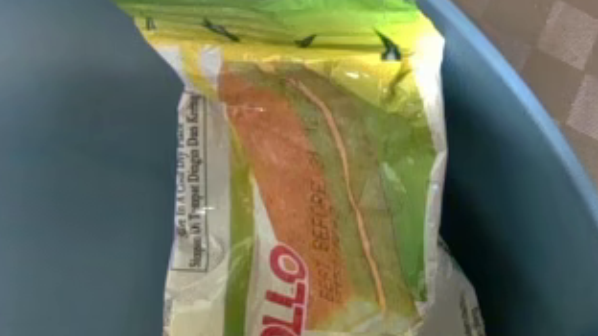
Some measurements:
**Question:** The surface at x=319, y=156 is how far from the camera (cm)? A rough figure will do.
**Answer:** around 9 cm

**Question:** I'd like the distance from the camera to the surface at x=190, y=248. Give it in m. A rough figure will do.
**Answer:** around 0.11 m

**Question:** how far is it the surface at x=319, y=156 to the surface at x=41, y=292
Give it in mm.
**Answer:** around 66 mm

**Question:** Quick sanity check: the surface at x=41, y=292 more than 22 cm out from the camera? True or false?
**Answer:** false

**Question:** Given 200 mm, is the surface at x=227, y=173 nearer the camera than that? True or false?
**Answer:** true

